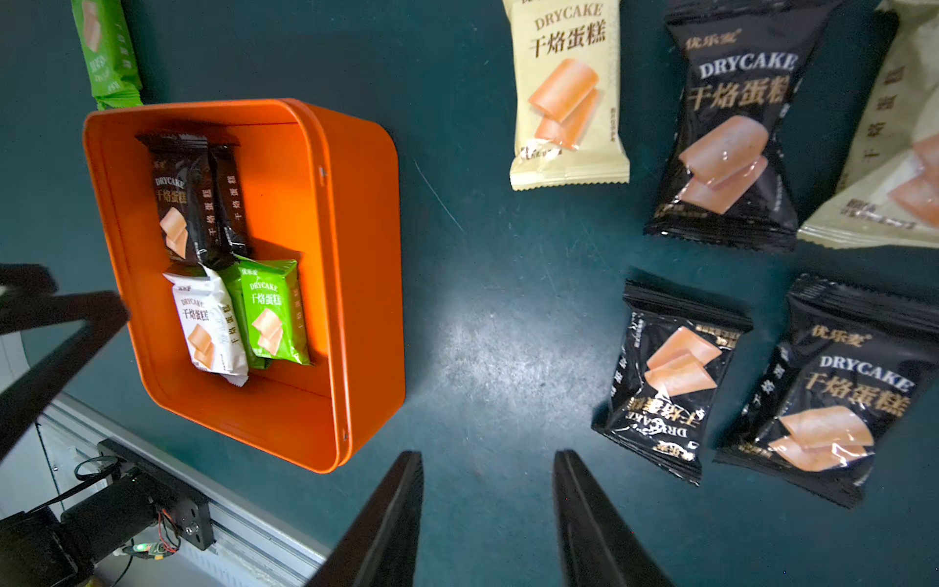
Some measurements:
> Which side of the black cookie packet at (177, 149) is its near side to the gripper, left or right, as the camera sees it?
Right
> Which gripper side, right or left, should face the white packet at (200, 294) for a sideways push, as the camera sees it?
Left
